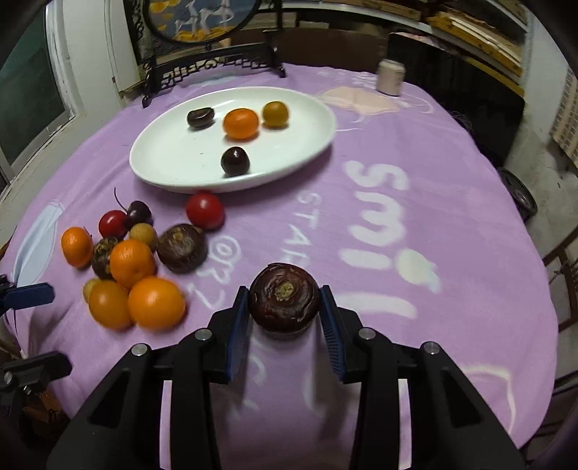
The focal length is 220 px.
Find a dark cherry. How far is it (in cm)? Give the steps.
Pixel: (235, 161)
Edges: (221, 166), (248, 157)
Apparent size = sqrt((248 - 221)^2 + (166 - 157)^2) = 28 px
Physical size: about 2.5 cm
Distance = focal length * physical size / apparent size = 220 * 2.5 / 28 = 19.6 cm
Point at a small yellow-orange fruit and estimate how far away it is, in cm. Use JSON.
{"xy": [275, 114], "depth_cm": 24.6}
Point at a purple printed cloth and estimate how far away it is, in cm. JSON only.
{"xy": [397, 202], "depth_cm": 19.5}
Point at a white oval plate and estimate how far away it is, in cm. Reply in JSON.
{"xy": [174, 159], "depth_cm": 23.5}
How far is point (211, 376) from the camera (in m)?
0.063
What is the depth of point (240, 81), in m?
0.454
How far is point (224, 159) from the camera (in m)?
0.186
